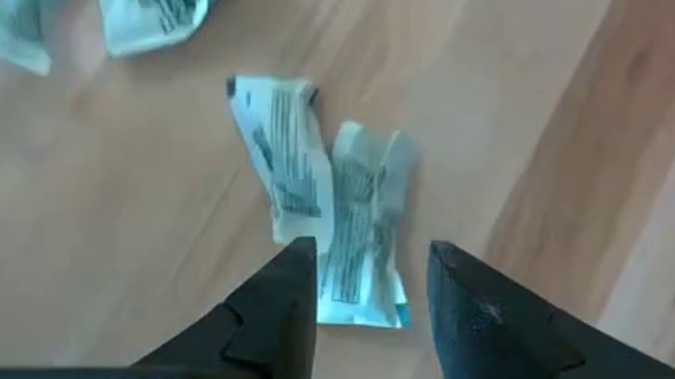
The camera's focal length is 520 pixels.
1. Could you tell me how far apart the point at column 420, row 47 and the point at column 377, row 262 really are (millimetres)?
Straight-line distance, the point at column 420, row 47 to the point at column 377, row 262: 75 millimetres.
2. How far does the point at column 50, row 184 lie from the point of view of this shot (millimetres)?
The estimated depth of the point at column 50, row 184 from the camera is 159 millimetres.
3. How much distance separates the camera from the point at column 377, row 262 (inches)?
The z-distance from the camera to the point at column 377, row 262 is 6.1 inches.
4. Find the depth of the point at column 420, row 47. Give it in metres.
From the viewpoint of this photo, the point at column 420, row 47 is 0.177 metres away.
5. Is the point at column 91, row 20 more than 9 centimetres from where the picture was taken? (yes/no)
Yes
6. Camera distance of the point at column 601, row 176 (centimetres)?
From the lens, the point at column 601, row 176 is about 17.6 centimetres away.
